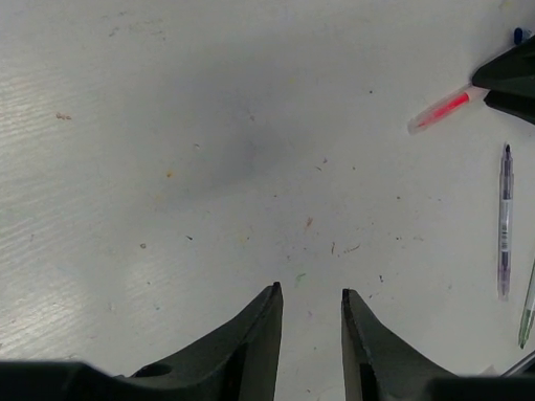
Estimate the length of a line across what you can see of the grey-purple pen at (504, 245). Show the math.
True size ≈ 14.6 cm
Endpoints: (503, 300), (508, 145)
Apparent size = √((508 - 503)² + (300 - 145)²) = 155 px
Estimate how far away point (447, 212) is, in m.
0.331
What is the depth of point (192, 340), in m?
0.262
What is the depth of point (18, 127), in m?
0.194
